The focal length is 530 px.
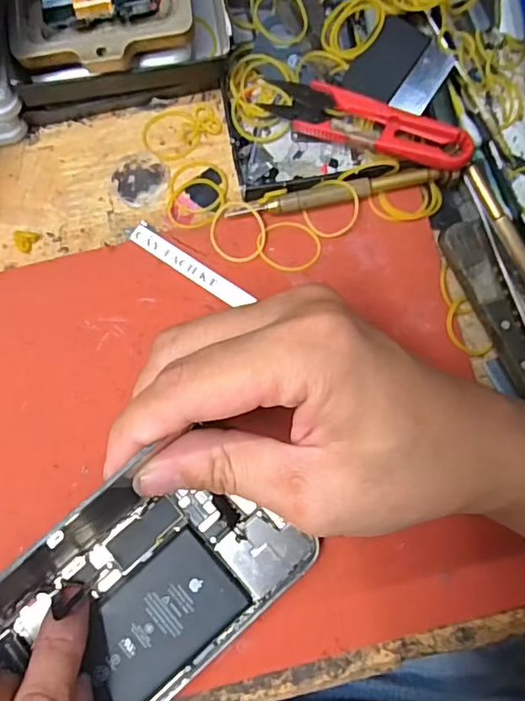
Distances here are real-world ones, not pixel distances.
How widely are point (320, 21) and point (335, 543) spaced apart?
25.1cm

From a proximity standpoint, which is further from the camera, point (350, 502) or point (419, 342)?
point (419, 342)

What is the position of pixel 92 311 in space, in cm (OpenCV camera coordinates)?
(-8.0, -1.9, 25.3)

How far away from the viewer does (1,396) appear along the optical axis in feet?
0.809

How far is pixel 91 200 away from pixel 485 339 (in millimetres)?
204

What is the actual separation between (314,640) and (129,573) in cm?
8.5

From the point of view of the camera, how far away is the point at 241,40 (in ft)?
0.879

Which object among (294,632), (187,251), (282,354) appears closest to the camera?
(282,354)

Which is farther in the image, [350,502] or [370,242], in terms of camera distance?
[370,242]

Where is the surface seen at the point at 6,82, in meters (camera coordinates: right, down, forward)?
(-0.114, -0.119, 0.238)

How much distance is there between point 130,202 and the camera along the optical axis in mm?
265

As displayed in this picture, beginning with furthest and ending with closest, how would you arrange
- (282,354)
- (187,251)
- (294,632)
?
(187,251) → (294,632) → (282,354)

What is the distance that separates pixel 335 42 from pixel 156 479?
0.736 feet

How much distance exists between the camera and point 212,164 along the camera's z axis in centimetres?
26.7

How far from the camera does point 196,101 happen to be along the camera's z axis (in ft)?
0.889

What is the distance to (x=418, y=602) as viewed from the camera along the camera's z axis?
0.239 meters

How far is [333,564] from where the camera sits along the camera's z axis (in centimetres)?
23.7

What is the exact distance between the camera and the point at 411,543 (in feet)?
0.784

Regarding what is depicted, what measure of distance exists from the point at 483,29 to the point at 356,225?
0.119m

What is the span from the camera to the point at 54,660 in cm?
20.3

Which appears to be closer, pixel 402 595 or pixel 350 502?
pixel 350 502

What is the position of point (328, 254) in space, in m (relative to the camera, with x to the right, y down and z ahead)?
(0.032, -0.046, 0.257)

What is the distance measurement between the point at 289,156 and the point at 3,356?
0.551 ft
